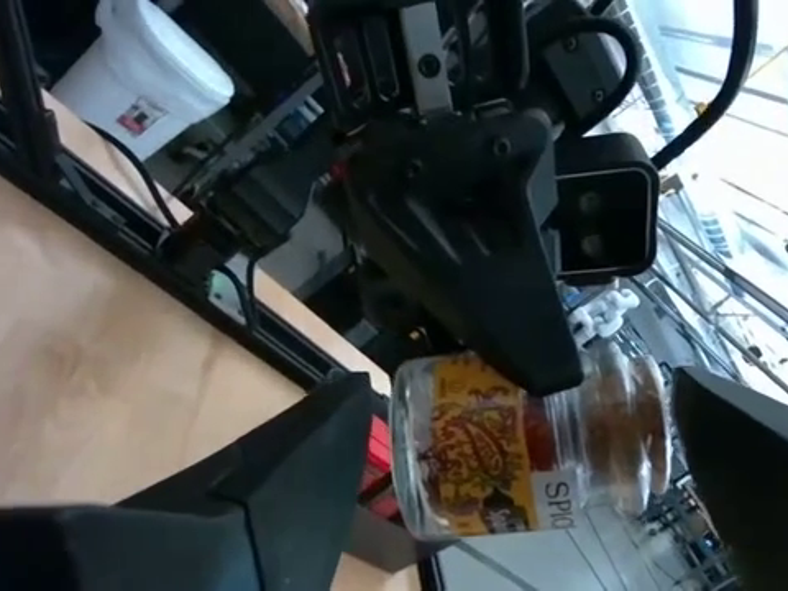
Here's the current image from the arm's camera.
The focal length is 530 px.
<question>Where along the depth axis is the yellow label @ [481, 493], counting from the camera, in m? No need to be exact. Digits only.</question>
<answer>0.11</answer>
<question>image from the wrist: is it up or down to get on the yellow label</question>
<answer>down</answer>
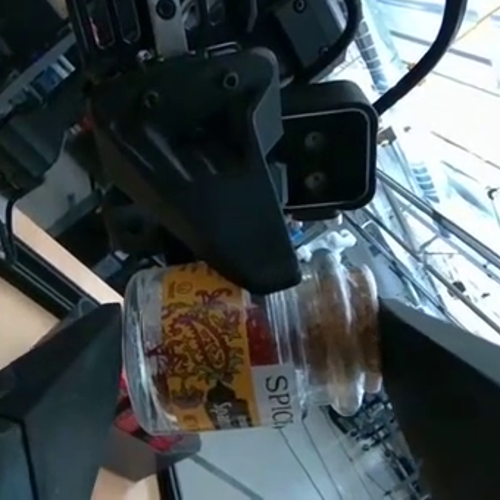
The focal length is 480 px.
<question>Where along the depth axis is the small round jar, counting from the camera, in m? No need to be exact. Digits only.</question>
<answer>0.10</answer>
